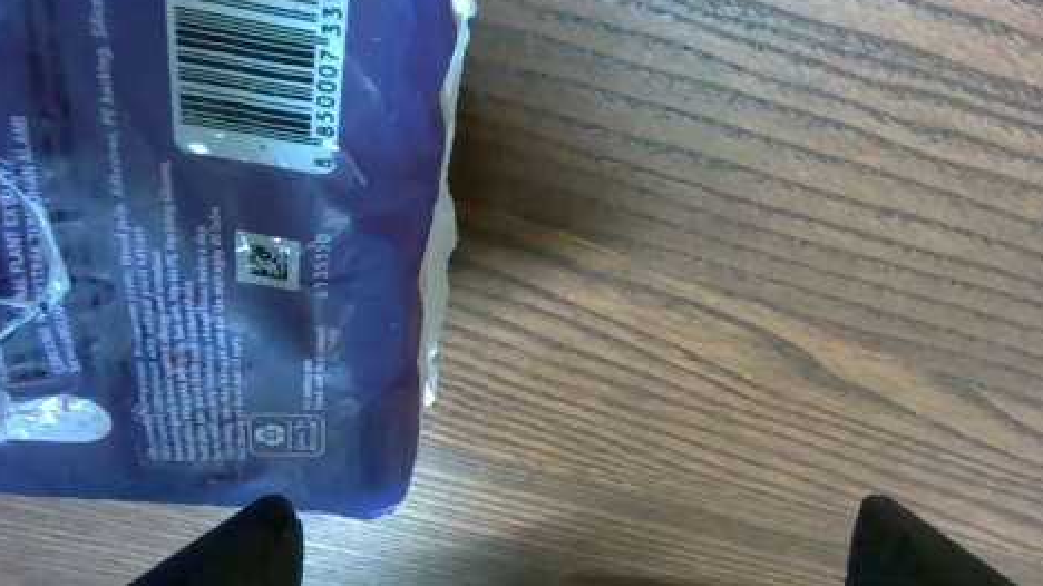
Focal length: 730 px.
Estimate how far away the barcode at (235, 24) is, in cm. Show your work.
Real size ≈ 1.8 cm
Opposite edges: (170, 24), (344, 24)
Apparent size = 344 - 170 = 174 px
Depth = focal length × real size / apparent size = 730 × 1.8 / 174 = 7.6 cm
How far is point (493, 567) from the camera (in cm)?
23.0
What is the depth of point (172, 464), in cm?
11.3
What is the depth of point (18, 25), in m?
0.07
